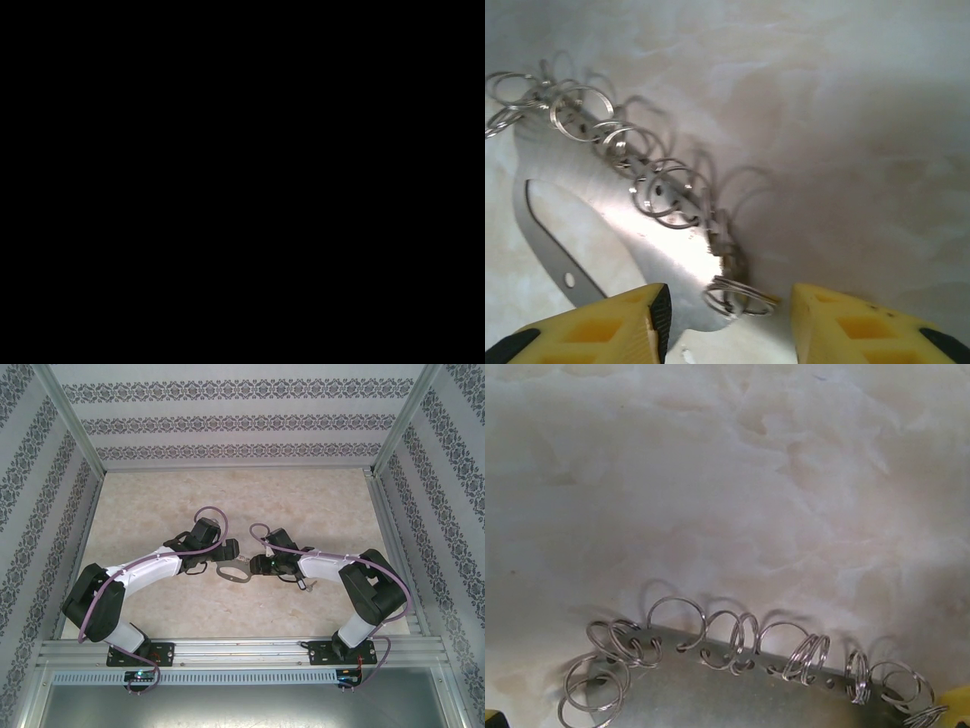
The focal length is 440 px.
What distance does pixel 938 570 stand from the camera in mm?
227

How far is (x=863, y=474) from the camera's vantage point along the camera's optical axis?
0.22 m

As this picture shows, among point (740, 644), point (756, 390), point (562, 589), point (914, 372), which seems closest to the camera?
point (562, 589)

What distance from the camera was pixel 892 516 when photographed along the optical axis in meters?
0.22

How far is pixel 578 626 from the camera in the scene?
0.16 metres

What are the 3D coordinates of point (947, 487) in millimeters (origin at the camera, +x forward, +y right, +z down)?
(238, 118, -31)

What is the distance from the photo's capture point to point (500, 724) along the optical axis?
8.9 cm

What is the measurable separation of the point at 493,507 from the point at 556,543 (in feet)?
0.08

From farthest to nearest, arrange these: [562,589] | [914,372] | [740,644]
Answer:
1. [914,372]
2. [740,644]
3. [562,589]

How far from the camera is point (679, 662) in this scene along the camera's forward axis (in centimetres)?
17.1

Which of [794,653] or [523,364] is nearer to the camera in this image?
[523,364]

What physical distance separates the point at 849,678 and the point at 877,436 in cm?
12.1

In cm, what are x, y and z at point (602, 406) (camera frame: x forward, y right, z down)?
(17.7, -5.0, -5.5)

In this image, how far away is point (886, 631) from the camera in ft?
0.69

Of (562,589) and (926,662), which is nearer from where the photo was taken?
(562,589)

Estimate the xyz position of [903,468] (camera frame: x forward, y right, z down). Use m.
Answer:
(0.229, 0.090, -0.039)

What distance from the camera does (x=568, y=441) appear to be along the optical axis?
6.71 inches

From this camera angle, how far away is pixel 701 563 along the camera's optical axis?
18.2cm

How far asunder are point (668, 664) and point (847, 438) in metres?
0.14

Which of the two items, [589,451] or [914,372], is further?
[914,372]

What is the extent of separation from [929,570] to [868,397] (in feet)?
0.31

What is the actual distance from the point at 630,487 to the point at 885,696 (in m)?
0.15

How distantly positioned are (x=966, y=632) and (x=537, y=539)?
0.693ft
